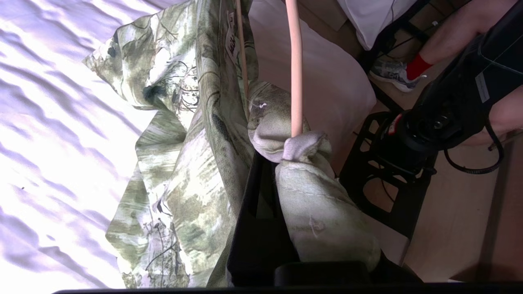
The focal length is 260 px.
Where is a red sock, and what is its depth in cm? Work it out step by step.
Pixel: (418, 65)
Edges: (407, 78), (423, 60)
Span in the image = √((423 - 407)² + (78 - 60)²) = 24 px
Actual span ≈ 11.6 cm
Distance from the camera = focal length · actual span / span in the image = 260 · 11.6 / 24 = 125.7 cm
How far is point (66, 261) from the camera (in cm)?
34.5
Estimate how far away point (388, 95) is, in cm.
139.3
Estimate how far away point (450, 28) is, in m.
1.09
